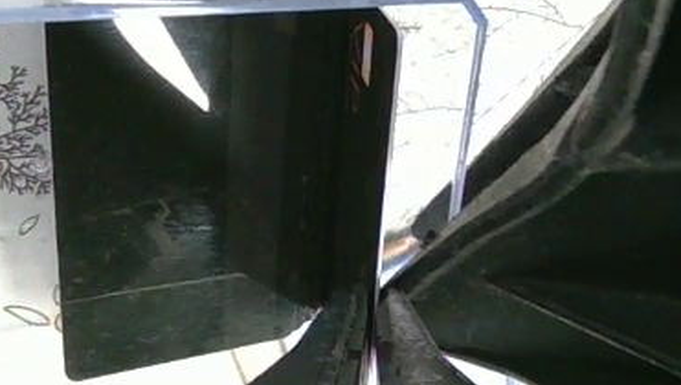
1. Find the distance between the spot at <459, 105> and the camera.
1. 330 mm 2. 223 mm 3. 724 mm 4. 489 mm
2. 223 mm
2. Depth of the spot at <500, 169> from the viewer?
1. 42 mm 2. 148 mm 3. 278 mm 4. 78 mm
2. 148 mm
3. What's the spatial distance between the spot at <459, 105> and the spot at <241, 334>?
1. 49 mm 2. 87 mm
2. 87 mm
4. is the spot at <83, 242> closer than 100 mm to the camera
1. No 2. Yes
1. No
